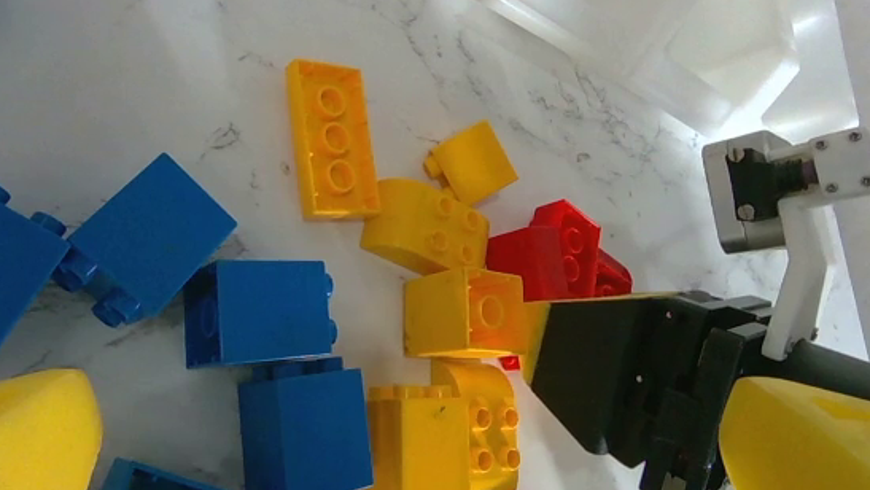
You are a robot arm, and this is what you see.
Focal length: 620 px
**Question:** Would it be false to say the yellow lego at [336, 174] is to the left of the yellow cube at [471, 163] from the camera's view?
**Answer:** no

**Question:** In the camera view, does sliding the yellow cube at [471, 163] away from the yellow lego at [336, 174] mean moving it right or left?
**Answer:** right

